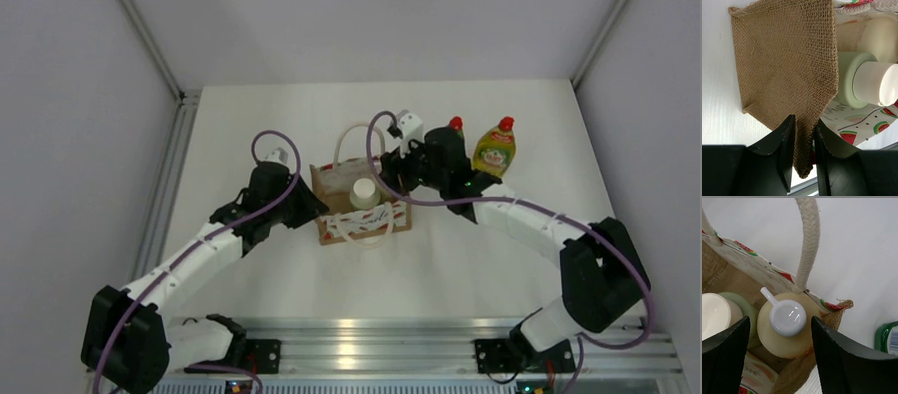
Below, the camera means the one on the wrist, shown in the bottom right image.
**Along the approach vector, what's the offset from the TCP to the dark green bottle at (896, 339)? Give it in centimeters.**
around 2.0cm

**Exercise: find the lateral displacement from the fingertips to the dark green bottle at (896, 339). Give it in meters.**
right: 0.167m

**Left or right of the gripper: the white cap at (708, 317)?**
left

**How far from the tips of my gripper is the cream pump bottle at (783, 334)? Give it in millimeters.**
around 21mm

